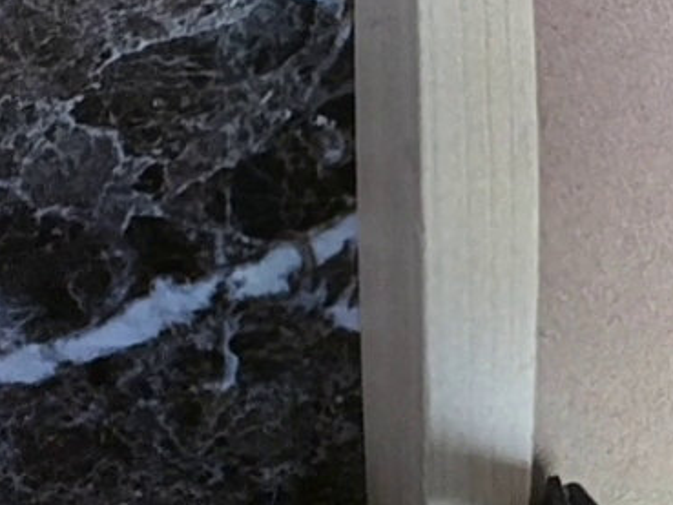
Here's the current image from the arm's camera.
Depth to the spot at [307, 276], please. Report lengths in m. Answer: 0.100
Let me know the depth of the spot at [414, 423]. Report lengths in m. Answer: 0.085
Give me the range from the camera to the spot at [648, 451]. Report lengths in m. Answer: 0.104
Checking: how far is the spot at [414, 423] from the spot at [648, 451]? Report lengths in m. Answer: 0.053
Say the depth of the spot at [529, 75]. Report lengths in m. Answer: 0.081
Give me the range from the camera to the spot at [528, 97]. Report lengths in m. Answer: 0.081
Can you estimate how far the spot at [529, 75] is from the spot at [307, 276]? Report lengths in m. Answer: 0.046
